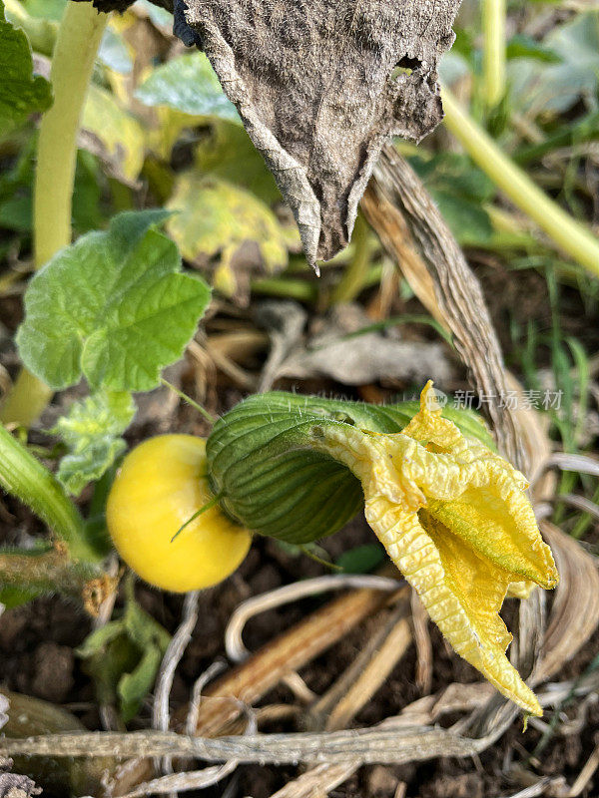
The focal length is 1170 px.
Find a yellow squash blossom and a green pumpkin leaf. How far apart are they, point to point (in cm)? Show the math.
Yellow squash blossom: at (452, 532), depth: about 29.3 cm
Green pumpkin leaf: at (111, 308), depth: about 37.1 cm
Difference in the image plane: about 11.6 cm
Depth difference = 37.1 - 29.3 = 7.8 cm
Straight-line distance = sqrt(difference in the image plane^2 + depth difference^2) = sqrt(11.6^2 + 7.8^2) = 14.0 cm
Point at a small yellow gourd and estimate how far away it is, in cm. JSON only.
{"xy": [164, 511], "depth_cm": 34.6}
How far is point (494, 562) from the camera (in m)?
0.289
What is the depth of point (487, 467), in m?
0.279
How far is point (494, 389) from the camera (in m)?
0.374
